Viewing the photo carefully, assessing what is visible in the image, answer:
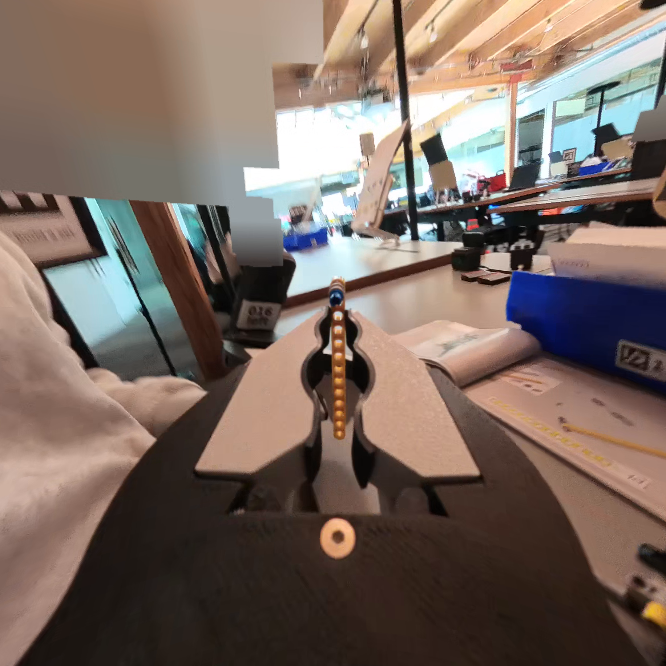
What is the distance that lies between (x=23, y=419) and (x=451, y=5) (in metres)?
6.423

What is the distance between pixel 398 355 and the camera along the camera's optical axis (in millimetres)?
99

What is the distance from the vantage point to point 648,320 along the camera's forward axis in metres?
0.250

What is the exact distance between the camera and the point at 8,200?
474mm

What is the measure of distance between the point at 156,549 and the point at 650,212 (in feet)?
7.122

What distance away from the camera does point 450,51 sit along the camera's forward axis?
4.903 metres

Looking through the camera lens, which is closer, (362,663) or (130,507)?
(362,663)

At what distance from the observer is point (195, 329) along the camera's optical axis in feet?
6.205

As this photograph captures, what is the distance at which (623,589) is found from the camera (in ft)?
0.488

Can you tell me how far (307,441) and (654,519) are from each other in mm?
247

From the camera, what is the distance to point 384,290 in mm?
781

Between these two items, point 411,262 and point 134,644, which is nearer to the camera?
point 134,644

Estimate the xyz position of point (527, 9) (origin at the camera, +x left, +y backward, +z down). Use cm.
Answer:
(-304.8, -454.1, -502.4)

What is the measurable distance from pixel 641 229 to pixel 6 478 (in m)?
0.501

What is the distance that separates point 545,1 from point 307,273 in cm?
667.5

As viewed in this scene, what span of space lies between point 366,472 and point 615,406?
31.0cm

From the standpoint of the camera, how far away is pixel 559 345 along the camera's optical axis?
34.4 centimetres

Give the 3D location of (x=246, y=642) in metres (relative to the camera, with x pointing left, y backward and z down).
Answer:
(0.011, -0.039, 0.042)

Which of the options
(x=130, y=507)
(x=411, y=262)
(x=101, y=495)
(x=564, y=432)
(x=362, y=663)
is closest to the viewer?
(x=362, y=663)

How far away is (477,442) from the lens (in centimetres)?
7.0

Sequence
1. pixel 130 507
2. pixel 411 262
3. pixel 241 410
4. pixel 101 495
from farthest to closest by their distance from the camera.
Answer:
pixel 411 262 > pixel 101 495 > pixel 241 410 > pixel 130 507

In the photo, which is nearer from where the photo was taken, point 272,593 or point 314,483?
point 272,593

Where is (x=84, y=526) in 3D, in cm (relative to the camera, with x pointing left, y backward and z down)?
(14.3, -17.1, 11.2)
